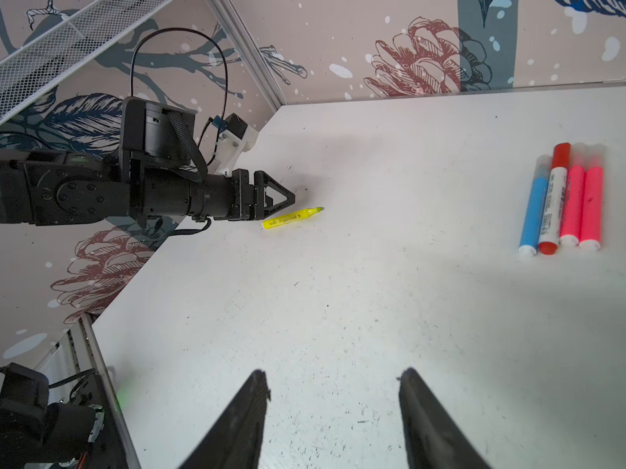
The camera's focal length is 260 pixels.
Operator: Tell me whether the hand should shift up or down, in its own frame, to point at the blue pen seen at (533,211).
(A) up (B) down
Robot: (B) down
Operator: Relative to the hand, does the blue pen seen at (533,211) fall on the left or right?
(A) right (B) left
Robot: (A) right
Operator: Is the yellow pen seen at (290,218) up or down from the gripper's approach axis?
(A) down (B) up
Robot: (A) down
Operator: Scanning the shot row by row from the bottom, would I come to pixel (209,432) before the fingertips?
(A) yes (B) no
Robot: (A) yes
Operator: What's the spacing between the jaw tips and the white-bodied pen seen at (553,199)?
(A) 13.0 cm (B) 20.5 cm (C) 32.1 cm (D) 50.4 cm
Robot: (C) 32.1 cm
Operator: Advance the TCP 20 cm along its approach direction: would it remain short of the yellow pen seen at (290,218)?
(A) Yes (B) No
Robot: (A) Yes
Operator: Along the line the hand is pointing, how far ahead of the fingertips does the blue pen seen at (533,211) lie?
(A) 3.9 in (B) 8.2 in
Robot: (B) 8.2 in
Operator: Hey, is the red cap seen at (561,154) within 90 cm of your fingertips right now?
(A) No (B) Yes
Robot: (B) Yes
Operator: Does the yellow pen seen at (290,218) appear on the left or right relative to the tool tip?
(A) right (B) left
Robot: (B) left
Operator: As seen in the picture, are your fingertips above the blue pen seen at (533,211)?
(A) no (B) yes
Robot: (A) no
